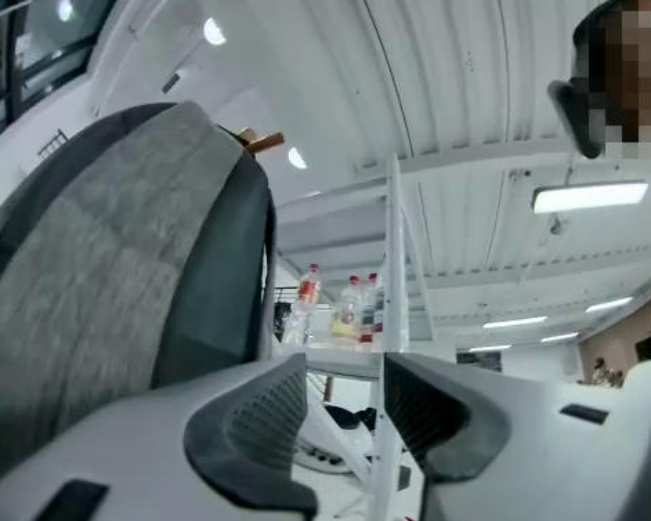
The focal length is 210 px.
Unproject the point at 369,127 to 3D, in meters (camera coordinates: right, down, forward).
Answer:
(0.287, -0.914, 1.263)

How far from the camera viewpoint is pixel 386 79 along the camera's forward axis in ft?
3.199

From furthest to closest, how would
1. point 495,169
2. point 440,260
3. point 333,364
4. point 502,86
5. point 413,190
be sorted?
point 440,260, point 413,190, point 495,169, point 502,86, point 333,364

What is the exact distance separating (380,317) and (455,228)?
2032mm

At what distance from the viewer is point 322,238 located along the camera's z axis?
2.574 feet

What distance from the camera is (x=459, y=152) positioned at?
1220 millimetres

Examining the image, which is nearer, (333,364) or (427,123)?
(333,364)

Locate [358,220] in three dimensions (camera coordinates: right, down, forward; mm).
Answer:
(107, -132, 669)

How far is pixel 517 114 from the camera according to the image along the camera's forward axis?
2.901 feet

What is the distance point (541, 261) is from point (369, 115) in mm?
2974

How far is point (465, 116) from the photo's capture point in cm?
103.9

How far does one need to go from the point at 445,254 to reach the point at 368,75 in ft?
6.927

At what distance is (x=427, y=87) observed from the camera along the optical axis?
959 mm

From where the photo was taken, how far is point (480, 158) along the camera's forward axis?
1130mm

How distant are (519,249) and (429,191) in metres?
1.565

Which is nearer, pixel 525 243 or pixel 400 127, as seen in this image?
pixel 400 127

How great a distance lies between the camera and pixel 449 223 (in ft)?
6.158

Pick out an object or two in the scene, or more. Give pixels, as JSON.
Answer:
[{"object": "wooden peg", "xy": [264, 143]}, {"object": "bag", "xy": [89, 279]}]
